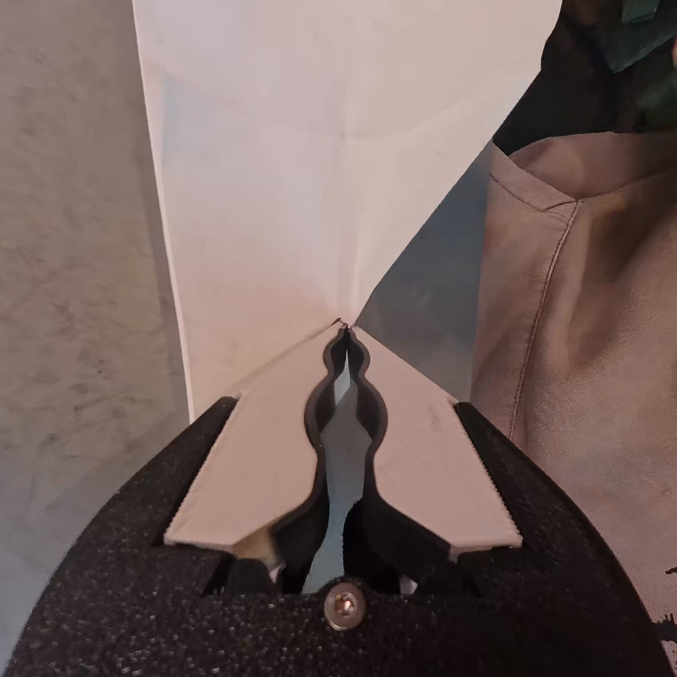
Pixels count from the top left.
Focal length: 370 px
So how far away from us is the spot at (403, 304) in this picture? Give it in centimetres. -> Roughly 17.5 centimetres from the viewpoint.
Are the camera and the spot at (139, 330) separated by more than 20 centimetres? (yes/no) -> No.
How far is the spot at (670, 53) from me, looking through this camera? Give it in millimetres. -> It's about 1207 millimetres away.
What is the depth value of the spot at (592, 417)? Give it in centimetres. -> I'd say 20.0 centimetres.
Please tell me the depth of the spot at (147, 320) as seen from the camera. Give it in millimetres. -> Roughly 116 millimetres.
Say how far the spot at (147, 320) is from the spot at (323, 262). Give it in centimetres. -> Roughly 6.8 centimetres.
